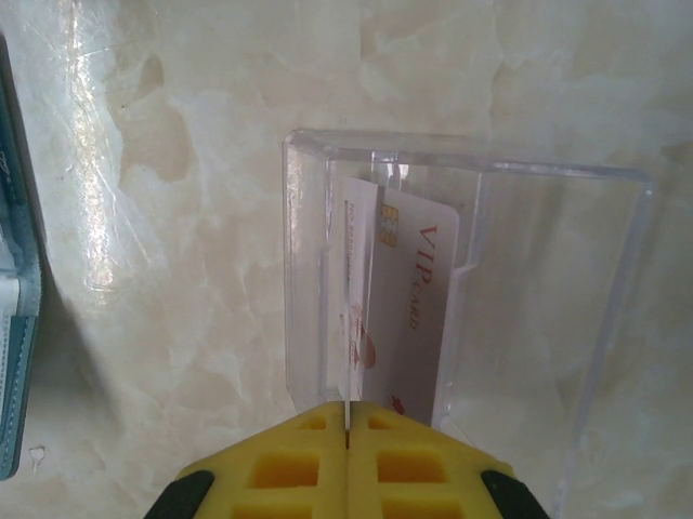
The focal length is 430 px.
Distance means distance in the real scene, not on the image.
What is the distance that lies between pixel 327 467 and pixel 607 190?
0.454 ft

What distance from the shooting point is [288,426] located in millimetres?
78

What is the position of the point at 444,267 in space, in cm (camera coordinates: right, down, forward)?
(2.4, 0.1, 10.4)

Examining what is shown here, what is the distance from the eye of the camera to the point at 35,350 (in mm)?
173

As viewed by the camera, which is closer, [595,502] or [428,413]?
[428,413]

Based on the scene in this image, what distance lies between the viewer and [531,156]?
0.144 m

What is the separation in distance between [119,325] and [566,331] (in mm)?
178

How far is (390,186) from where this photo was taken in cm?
14.7

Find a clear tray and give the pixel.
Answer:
[541, 281]

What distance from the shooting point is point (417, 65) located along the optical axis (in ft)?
0.443

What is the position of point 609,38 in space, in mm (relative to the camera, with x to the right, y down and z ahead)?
(82, -71, 132)

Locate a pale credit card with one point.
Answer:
(347, 325)

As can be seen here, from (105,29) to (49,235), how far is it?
0.076m

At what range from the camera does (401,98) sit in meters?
0.139

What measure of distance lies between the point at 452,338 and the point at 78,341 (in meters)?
0.151

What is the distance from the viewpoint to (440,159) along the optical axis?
0.145m

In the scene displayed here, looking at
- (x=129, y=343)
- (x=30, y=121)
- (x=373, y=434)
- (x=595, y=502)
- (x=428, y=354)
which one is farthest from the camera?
(x=595, y=502)

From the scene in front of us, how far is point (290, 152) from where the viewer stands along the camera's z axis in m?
0.145

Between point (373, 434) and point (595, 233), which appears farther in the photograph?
point (595, 233)
